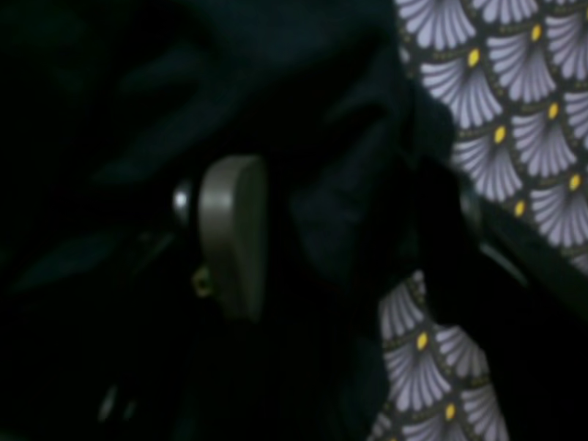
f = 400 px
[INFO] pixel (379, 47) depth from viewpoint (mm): 123
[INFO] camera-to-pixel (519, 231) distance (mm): 75
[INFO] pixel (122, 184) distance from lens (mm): 123
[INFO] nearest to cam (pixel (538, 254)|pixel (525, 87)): pixel (538, 254)
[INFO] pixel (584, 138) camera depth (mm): 139
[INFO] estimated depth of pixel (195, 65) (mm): 122
